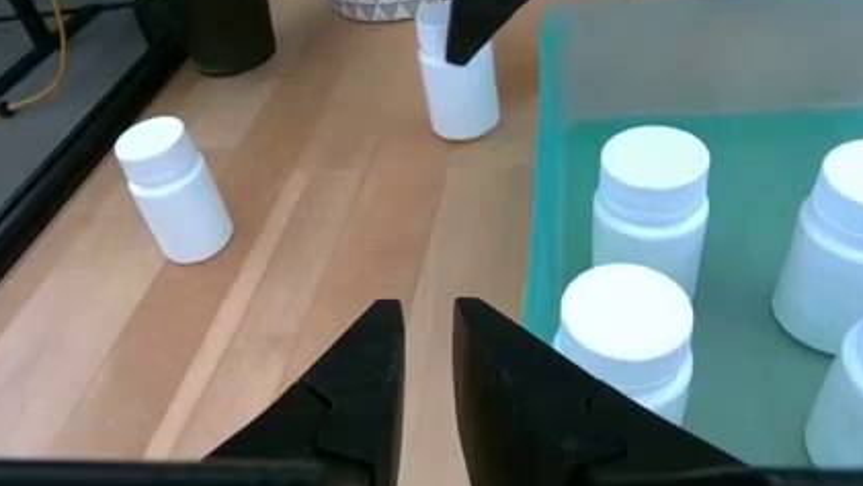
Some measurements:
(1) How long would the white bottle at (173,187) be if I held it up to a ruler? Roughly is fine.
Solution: 3 in.
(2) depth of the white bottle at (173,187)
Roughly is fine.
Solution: 13 in.
